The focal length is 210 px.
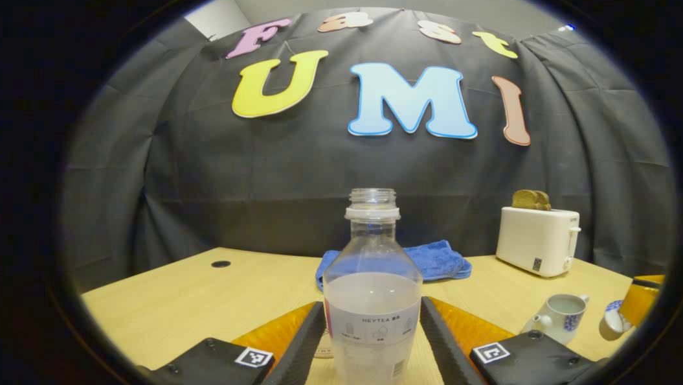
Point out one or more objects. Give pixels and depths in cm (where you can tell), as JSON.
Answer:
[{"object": "teapot", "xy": [559, 315]}, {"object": "lid", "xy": [612, 317]}, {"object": "round coaster", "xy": [321, 353], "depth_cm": 17.5}, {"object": "wooden table", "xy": [210, 299], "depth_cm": 29.2}]

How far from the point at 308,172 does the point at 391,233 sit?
1.562 ft

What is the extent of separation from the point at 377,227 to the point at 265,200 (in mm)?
529

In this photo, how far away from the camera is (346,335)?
9.7cm

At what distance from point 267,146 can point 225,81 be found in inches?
17.95

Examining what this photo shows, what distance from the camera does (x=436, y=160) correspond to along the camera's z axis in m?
0.516

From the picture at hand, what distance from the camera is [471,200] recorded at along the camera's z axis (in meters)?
0.499

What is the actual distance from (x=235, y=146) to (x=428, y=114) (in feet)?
1.978

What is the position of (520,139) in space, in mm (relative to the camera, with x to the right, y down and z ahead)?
(576, -224, 474)

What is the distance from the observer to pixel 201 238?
62.2cm

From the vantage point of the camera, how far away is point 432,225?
0.521 m

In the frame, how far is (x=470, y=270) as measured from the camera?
1.248 ft

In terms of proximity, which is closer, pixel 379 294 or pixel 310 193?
pixel 379 294

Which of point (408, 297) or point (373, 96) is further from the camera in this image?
point (373, 96)

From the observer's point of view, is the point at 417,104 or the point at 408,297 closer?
the point at 408,297

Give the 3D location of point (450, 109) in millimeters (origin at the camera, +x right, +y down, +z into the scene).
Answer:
(306, -286, 503)

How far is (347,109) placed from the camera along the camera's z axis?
564mm

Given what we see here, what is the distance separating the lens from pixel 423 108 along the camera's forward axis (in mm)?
519
